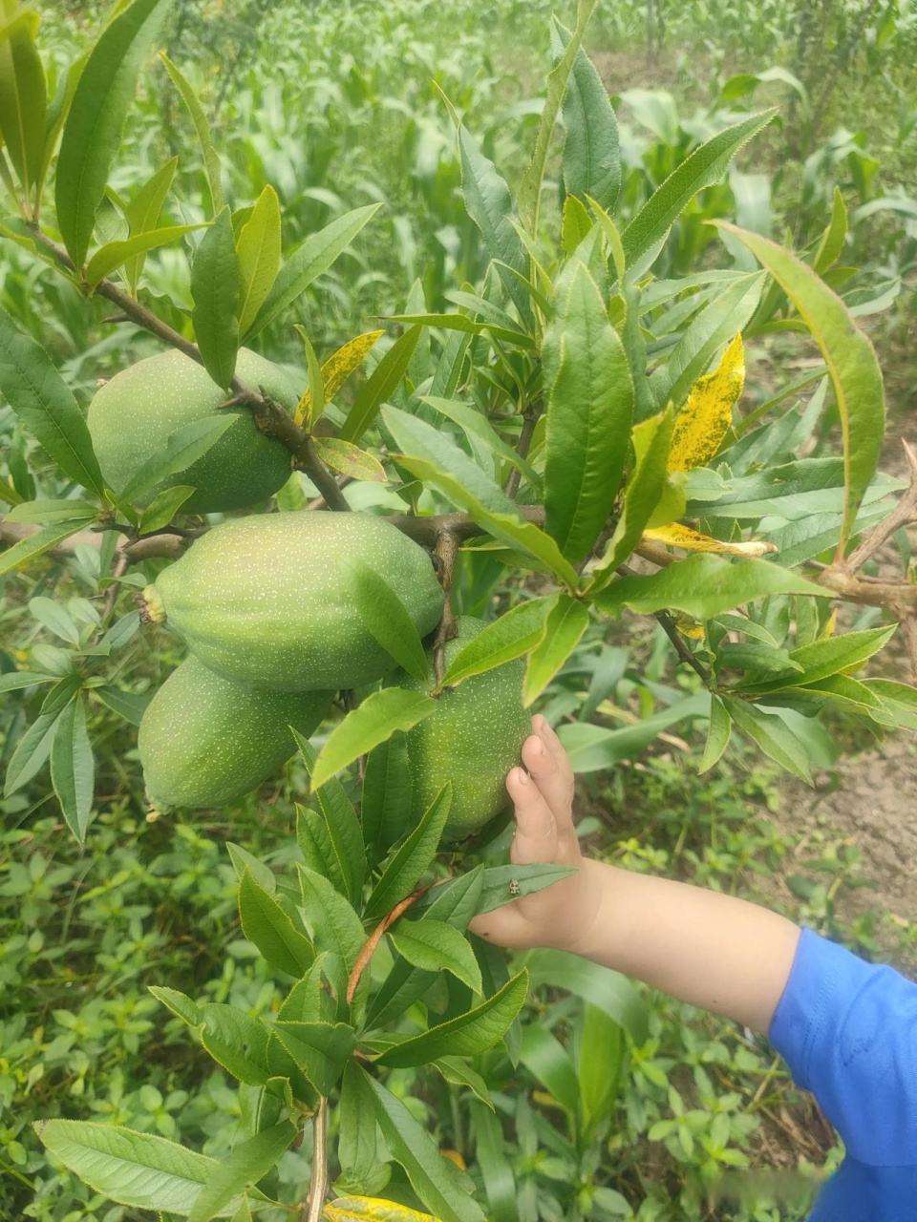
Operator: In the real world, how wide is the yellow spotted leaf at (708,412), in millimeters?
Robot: 22 millimeters
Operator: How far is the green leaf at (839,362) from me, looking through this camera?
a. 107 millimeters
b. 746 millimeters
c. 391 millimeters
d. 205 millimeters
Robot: c
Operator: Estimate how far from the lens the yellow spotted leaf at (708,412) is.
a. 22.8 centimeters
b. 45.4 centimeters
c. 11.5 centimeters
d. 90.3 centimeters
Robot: b
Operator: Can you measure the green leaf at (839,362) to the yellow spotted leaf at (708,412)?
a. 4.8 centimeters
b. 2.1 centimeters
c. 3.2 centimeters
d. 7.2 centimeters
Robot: d
